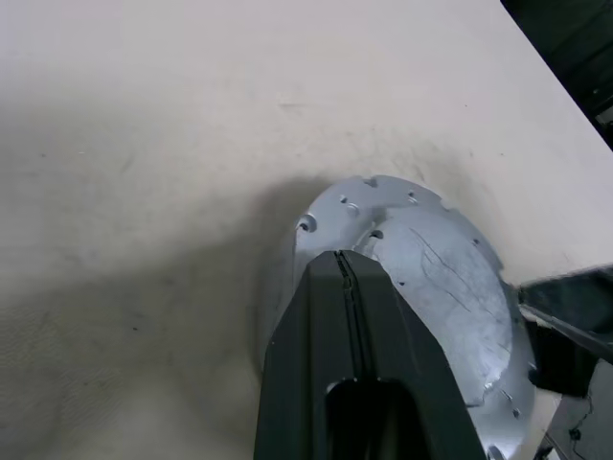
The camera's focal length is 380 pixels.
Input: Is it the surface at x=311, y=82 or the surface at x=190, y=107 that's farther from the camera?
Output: The surface at x=311, y=82
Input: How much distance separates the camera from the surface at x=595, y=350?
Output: Around 126 millimetres
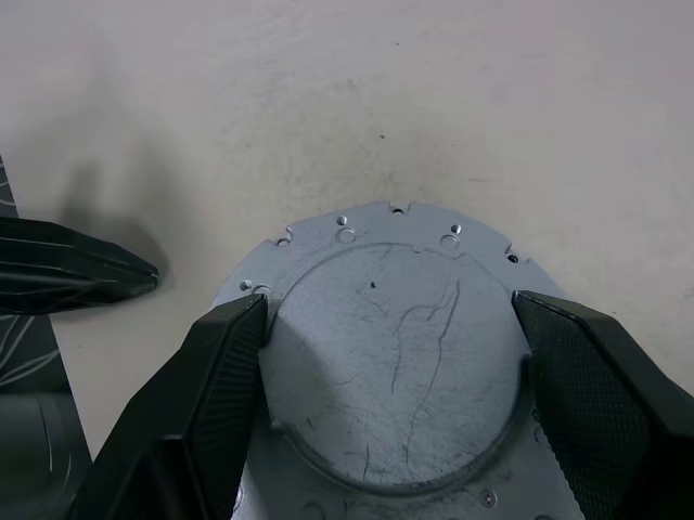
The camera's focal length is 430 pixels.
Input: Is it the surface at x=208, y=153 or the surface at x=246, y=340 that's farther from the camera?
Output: The surface at x=208, y=153
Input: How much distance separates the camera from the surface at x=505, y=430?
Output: Around 85 millimetres
